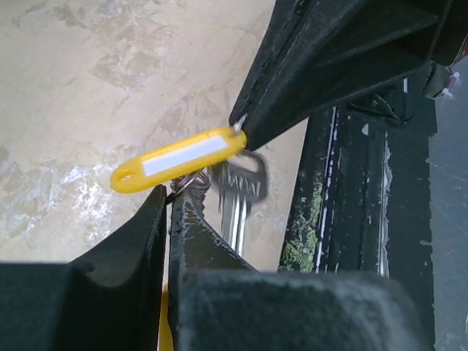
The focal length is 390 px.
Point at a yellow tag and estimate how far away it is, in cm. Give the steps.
Position in the image: (207, 147)
Endpoints: (110, 184), (244, 135)
Apparent size = sqrt((244 - 110)^2 + (184 - 135)^2) = 143 px
Actual size ≈ 5.2 cm
Depth = focal length * actual size / apparent size = 390 * 5.2 / 143 = 14.2 cm
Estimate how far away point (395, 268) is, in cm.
37.7
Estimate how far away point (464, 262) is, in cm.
38.2
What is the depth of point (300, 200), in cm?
43.2
